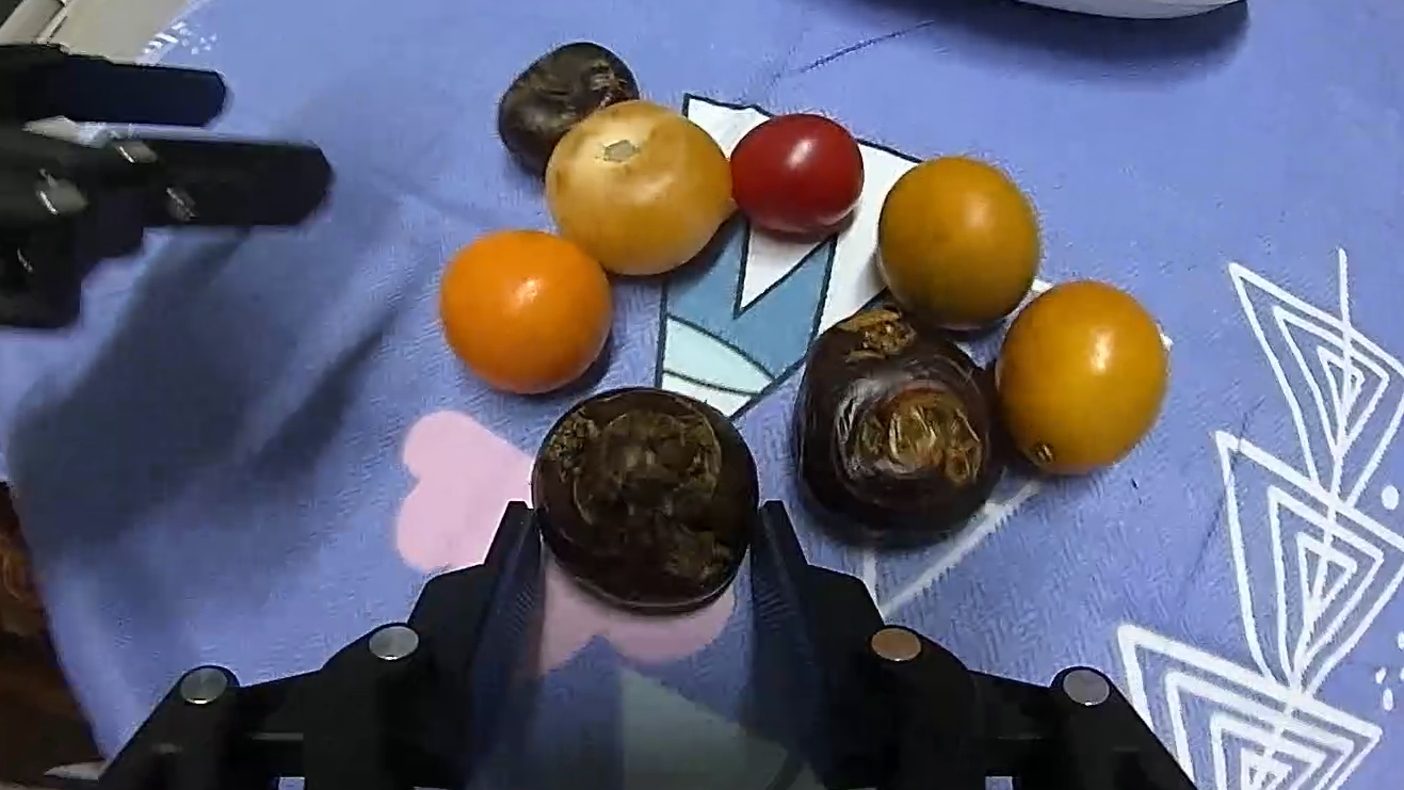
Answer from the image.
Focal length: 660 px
Tell me the move, in the camera's own directions (left/right, up/down, forward/back), that brings the orange tangerine at (528,311) to where the red tomato at (796,175) is. 5.7 cm to the right / 3.1 cm up / 0.7 cm forward
Does the red tomato at (796,175) measure over 2 cm across? yes
if the fingers only open to 2 cm, is the orange tangerine too wide for them? yes
